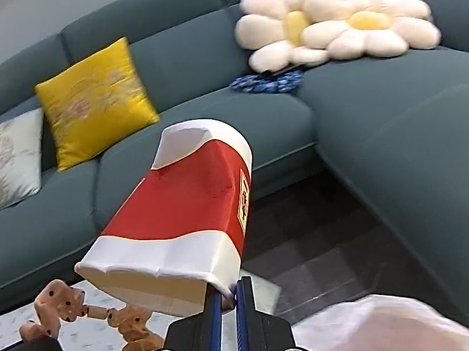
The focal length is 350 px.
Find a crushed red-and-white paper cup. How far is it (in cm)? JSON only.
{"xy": [175, 238], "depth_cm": 12.9}
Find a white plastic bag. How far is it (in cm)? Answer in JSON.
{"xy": [396, 336], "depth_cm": 38.0}
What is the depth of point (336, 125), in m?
0.89
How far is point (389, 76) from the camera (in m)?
0.92
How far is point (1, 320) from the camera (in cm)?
60.4
